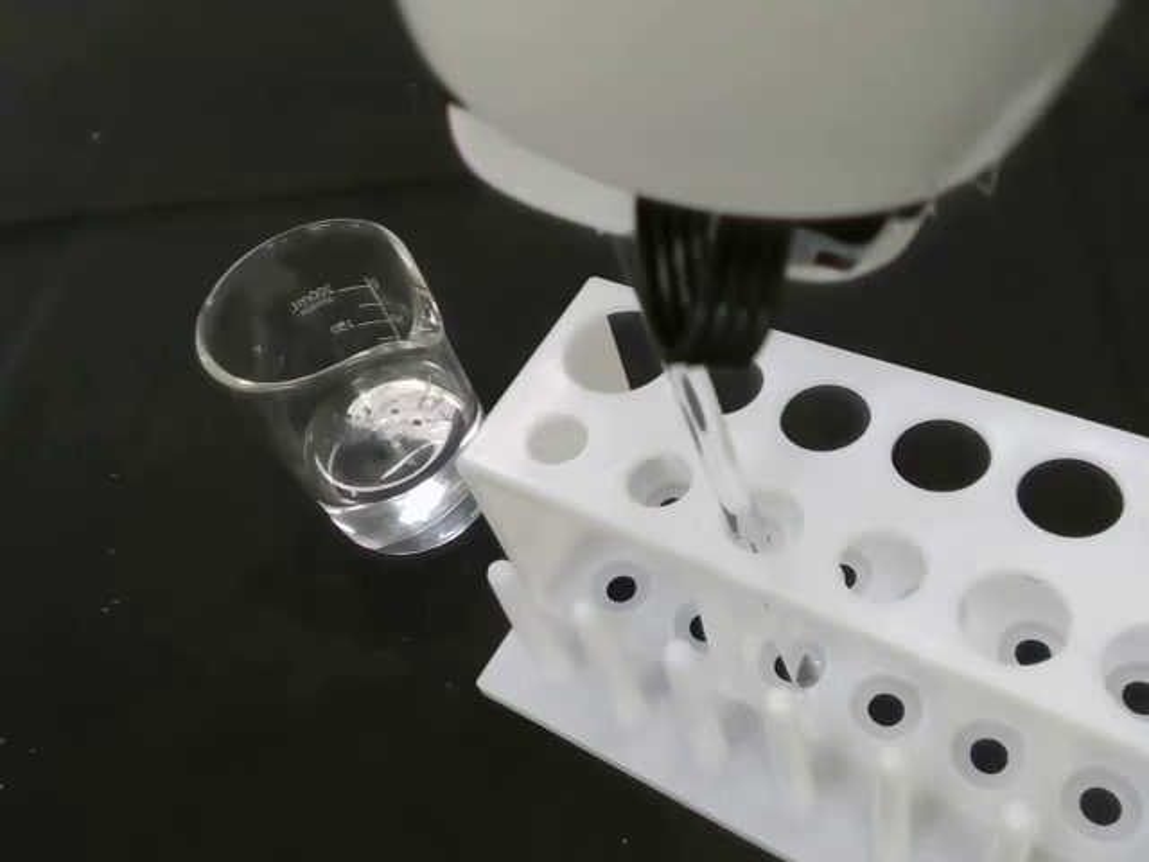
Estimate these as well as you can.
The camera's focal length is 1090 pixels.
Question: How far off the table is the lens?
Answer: The camera is at 0.311 m.

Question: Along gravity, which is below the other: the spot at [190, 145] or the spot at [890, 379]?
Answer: The spot at [190, 145] is lower.

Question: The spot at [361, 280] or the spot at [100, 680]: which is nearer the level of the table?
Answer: The spot at [100, 680] is lower.

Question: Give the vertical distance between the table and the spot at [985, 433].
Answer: Its height is 0.088 m.

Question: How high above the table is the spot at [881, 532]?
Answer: It's 0.088 m up.

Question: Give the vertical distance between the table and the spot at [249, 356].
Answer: It's 0.077 m up.

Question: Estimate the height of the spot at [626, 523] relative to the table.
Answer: Its height is 0.087 m.

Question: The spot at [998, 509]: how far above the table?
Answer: Its height is 0.089 m.

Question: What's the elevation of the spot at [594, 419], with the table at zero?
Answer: Its height is 0.088 m.

